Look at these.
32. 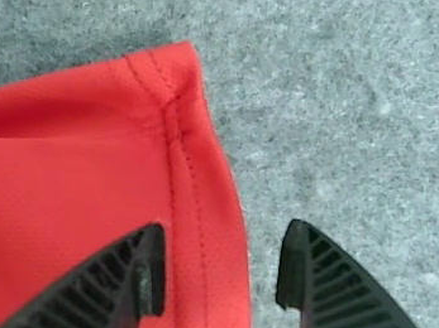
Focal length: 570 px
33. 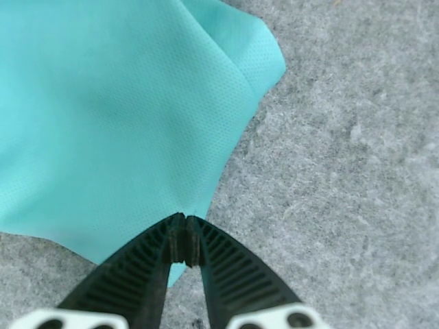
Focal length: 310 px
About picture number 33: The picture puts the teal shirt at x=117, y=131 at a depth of 16 cm.
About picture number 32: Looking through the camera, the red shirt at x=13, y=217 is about 15 cm away.
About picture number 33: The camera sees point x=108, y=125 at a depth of 16 cm.
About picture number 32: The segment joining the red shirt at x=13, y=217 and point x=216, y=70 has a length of 7 cm.
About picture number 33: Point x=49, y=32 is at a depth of 16 cm.
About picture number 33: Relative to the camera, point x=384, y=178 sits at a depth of 17 cm.
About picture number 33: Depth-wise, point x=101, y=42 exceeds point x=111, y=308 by 8 cm.
